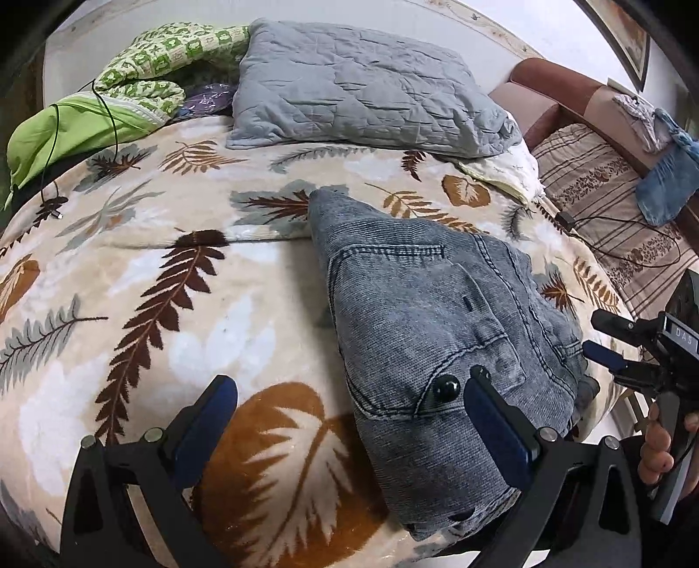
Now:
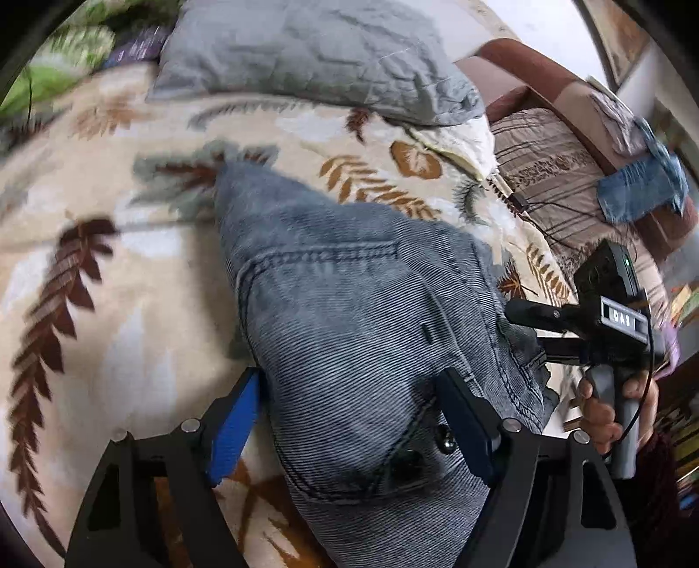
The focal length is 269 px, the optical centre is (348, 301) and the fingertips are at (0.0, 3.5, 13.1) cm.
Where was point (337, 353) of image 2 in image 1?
[397, 307]
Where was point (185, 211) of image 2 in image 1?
[282, 231]
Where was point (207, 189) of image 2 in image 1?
[296, 216]
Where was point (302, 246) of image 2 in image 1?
[374, 244]
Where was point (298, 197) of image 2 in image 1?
[370, 214]
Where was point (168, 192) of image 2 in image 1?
[264, 218]
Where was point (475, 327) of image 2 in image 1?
[507, 303]
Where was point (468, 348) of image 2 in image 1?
[502, 317]
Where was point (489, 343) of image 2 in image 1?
[522, 320]
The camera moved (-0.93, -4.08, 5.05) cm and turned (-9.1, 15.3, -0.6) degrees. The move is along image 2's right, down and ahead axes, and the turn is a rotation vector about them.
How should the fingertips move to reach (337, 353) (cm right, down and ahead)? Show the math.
Same point in image 1: (397, 307)
Lens distortion: small
With the camera's turn undone = (397, 307) rotated by (9.1, -15.3, 0.6) degrees = (325, 264)
Disparity in y = 264 − 353 = -89 px
Pixels from centre = 264 − 301 = -37 px
Depth = (focal length × move down − pixels from centre × move ahead) / disparity = (269 × (-4.08) − (-37) × 5.05) / (-89) = (-1097.52 − (-186.85)) / (-89) = -910.67 / (-89) = 10.2 cm
Right of the camera = (x − centre x) × depth / focal length = (337 − 348) × 10.2 / 269 = -0.4 cm
Down from the camera = (y − centre y) × depth / focal length = (353 − 301) × 10.2 / 269 = 2.0 cm
From the fingertips = (right, down, depth) − fingertips = (-0.4, 2.0, 10.2) − (0.0, 3.5, 13.1) = (-0.4, -1.5, -2.9) cm
Is that point where the fingertips would close? no
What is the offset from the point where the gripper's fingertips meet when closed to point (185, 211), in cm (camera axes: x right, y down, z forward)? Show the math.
Same point in image 1: (282, 231)
Lens distortion: too large to triangulate
Depth by eye ≈ 15.9 cm
Right of the camera ≈ -11.6 cm
Down from the camera ≈ -6.4 cm
From the fingertips = (right, down, depth) − fingertips = (-11.6, -6.4, 15.9) − (0.0, 3.5, 13.1) = (-11.6, -9.9, 2.8) cm
Is that point where the fingertips would close? no
